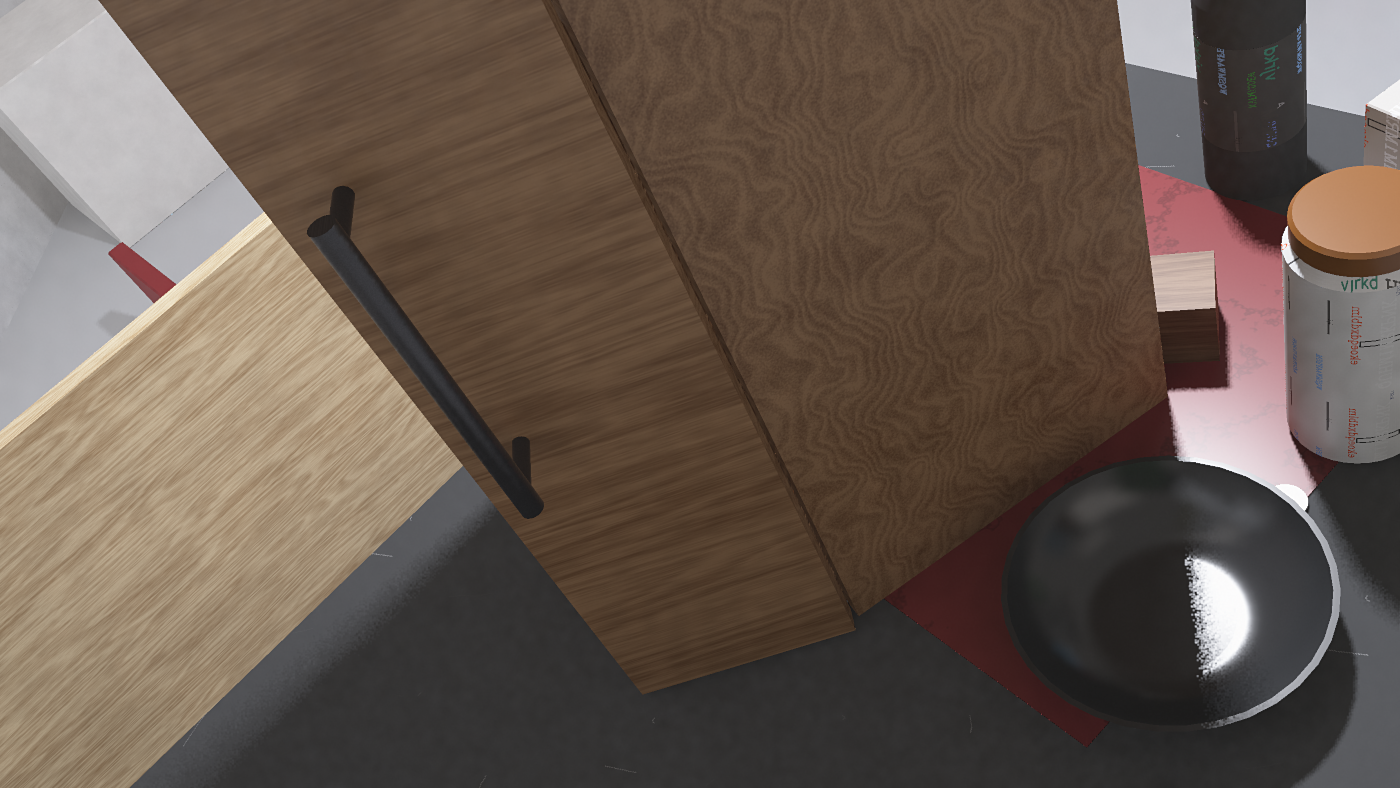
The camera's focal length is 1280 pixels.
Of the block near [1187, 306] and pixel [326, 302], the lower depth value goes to the block near [1187, 306].
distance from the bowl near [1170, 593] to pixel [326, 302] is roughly 0.67m
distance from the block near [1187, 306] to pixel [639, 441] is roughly 0.33m
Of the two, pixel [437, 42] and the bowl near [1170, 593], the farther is the bowl near [1170, 593].
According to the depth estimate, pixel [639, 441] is 0.57m from the camera.
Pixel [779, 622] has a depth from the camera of 0.68m.
